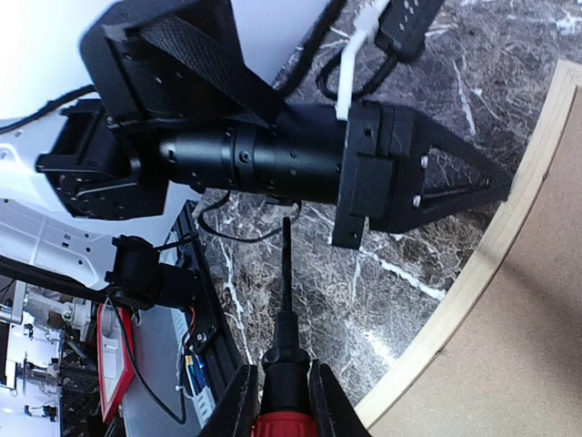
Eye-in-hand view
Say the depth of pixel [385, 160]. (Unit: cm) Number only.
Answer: 11.9
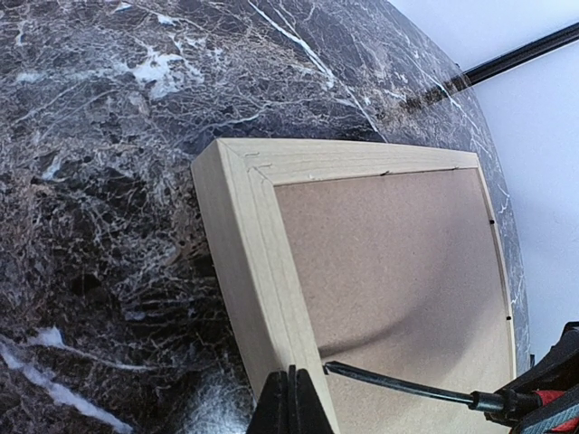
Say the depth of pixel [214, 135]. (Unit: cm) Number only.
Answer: 12.9
